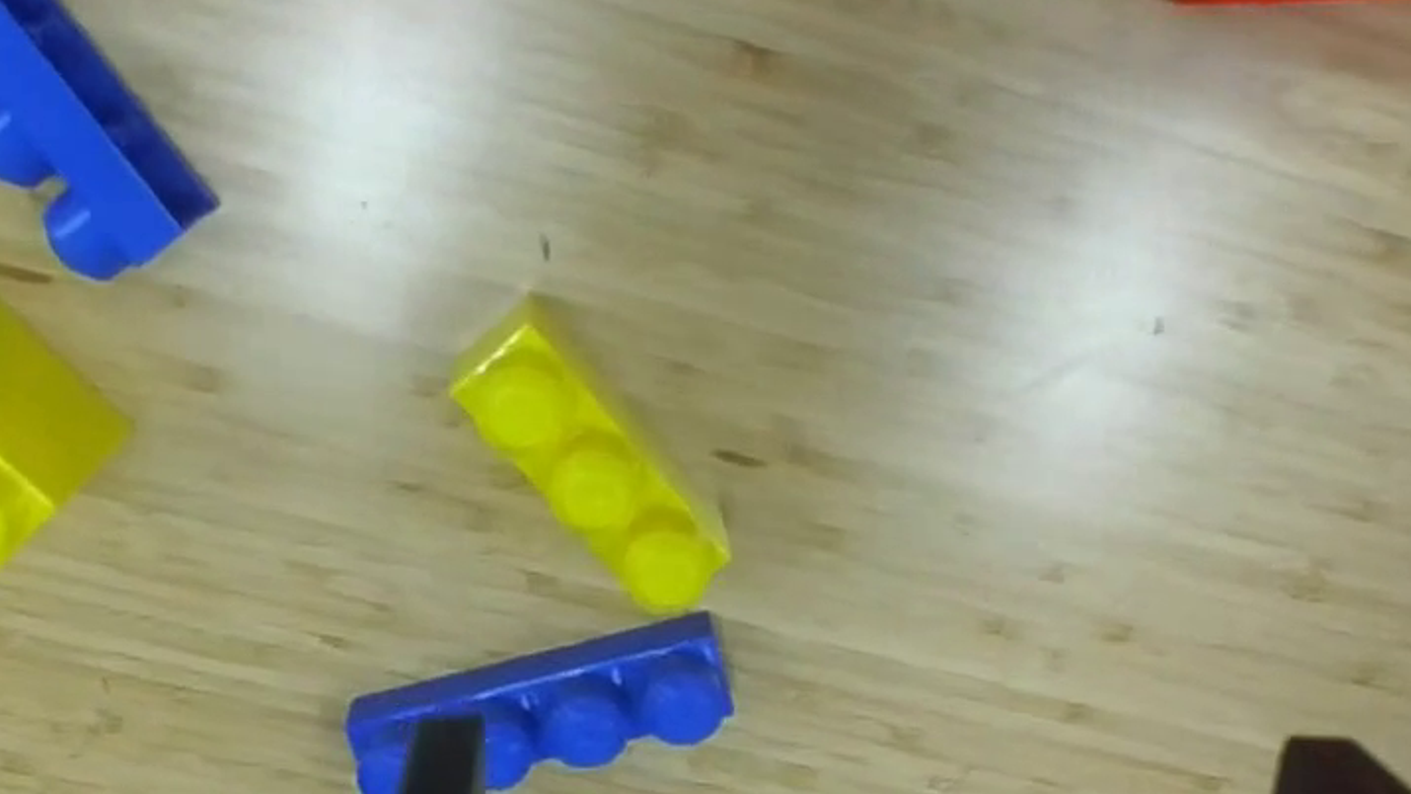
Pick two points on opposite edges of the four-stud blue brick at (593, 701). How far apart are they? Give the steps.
True size ≈ 12.2 cm
Edges: (353, 760), (727, 669)
Apparent size = sqrt((727 - 353)^2 + (760 - 669)^2) = 385 px
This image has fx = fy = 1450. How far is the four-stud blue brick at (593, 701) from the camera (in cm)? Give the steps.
Depth = focal length * true size / apparent size = 1450 * 12.2 / 385 = 45.9 cm
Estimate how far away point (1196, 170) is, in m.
0.429
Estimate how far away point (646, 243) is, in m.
0.433
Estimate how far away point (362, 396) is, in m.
0.447
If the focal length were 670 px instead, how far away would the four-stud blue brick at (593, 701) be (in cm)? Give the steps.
Depth = focal length * true size / apparent size = 670 * 12.2 / 385 = 21.2 cm
